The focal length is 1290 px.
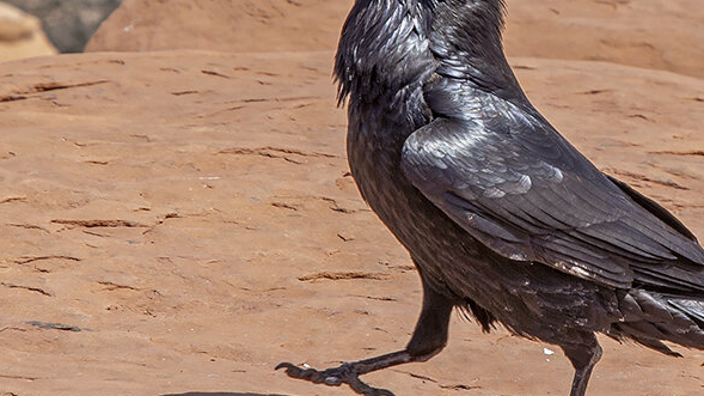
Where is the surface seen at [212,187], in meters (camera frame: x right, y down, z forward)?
(-0.73, -0.06, 6.74)

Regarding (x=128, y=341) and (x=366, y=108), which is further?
(x=128, y=341)

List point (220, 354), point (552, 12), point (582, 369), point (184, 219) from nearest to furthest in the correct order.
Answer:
1. point (582, 369)
2. point (220, 354)
3. point (184, 219)
4. point (552, 12)

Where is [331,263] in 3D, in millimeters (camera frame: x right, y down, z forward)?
(-99, 318, 6280)

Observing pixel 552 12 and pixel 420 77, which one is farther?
pixel 552 12

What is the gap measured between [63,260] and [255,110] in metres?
2.24

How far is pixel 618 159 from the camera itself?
7.24 meters

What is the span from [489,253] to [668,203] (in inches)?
118

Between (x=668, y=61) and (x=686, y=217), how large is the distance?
10.3 feet

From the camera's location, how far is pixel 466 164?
13.3ft

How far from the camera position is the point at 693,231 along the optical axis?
21.9 ft

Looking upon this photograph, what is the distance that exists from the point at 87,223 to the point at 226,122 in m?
1.63

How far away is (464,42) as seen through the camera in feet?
14.7

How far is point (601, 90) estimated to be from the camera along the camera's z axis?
8440mm

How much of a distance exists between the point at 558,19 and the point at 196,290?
517 centimetres

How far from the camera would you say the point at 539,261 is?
411cm

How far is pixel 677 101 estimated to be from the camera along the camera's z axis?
8.34 metres

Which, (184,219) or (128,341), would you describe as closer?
(128,341)

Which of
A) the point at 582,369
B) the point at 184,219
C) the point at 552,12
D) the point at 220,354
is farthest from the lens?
the point at 552,12

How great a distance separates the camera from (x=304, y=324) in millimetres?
5641

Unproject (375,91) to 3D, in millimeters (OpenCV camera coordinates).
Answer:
(81, -360, 4360)

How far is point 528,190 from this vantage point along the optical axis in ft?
13.5

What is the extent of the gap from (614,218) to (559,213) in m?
0.23
